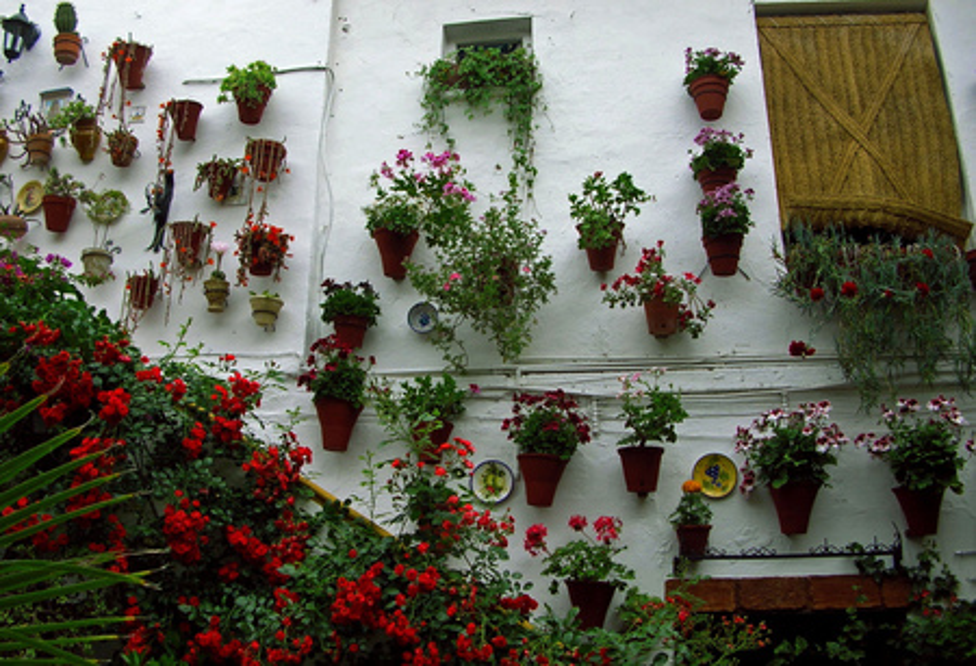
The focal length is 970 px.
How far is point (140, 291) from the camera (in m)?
6.113
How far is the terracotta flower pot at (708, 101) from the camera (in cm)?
594.5
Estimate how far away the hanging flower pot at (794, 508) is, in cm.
497.7
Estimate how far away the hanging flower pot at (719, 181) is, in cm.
572.7
